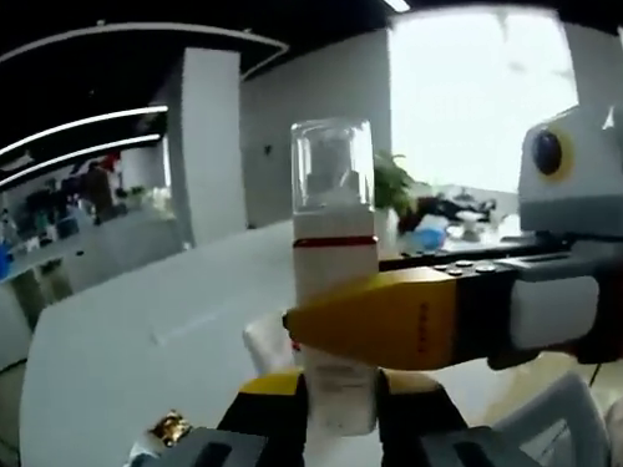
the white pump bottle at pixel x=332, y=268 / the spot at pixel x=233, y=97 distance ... 121.6 in.
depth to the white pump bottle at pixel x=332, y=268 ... 3.0 in.
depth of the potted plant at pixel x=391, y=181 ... 38.2 in.
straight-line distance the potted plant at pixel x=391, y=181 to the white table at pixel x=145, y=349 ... 37.7 in.
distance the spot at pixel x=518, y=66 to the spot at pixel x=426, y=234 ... 74.9 in.
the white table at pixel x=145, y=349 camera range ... 17.6 in.
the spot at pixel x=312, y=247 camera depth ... 3.0 in.
